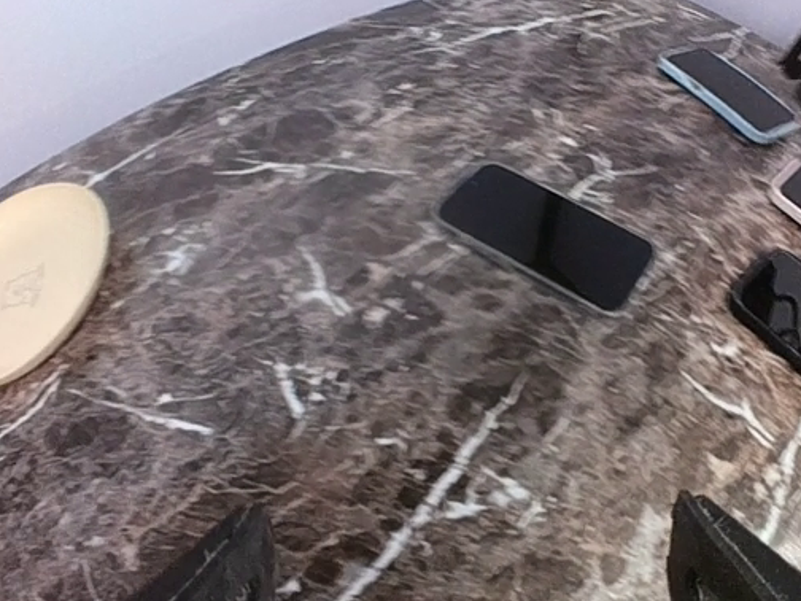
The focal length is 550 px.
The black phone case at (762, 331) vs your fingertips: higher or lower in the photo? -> The black phone case at (762, 331) is higher in the photo.
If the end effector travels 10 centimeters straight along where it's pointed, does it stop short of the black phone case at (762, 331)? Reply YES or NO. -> YES
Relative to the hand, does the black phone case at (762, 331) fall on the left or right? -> Confirmed: right.
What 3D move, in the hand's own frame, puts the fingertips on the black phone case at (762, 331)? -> Shift 19.3 centimeters to the right, 9.2 centimeters down and 20.6 centimeters forward.
